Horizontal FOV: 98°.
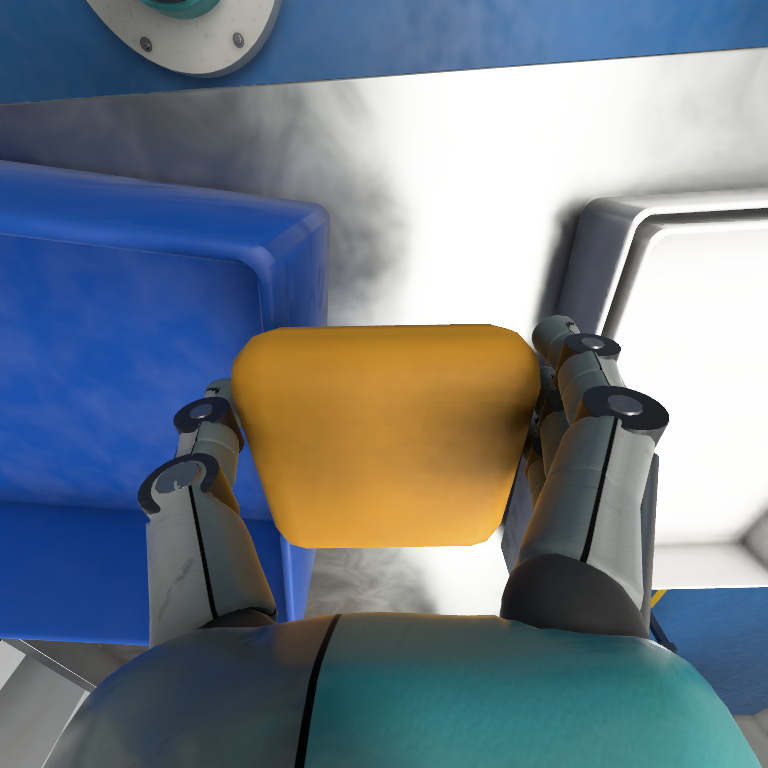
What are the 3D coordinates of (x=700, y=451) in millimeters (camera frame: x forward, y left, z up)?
(347, -329, -70)

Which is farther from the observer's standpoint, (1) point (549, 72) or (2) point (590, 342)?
(1) point (549, 72)

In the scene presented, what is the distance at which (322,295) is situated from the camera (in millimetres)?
230

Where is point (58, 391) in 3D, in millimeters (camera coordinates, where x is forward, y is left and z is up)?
(307, 300, -7)

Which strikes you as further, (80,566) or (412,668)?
(80,566)

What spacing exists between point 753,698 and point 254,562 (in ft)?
20.323

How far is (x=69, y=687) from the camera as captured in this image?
2.292m

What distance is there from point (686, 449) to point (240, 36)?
1.148m

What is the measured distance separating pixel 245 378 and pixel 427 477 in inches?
2.64

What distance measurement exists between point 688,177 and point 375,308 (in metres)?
0.227

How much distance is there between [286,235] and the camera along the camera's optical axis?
5.46 inches

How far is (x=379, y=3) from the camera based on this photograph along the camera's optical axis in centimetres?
76.5

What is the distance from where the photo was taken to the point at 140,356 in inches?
11.29

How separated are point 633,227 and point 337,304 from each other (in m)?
0.196

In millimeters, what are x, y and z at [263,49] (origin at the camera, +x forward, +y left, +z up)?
(807, 292, 811)

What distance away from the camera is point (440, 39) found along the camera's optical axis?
2.614 feet

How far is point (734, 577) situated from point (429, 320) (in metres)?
0.488

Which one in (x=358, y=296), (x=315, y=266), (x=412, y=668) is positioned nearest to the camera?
(x=412, y=668)

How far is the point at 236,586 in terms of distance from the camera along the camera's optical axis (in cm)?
5.9

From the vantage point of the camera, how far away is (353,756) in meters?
0.025

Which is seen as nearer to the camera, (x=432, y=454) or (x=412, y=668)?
(x=412, y=668)

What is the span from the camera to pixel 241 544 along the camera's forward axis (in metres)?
0.069

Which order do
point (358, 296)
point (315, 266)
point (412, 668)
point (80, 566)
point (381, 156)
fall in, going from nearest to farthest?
point (412, 668)
point (315, 266)
point (381, 156)
point (358, 296)
point (80, 566)
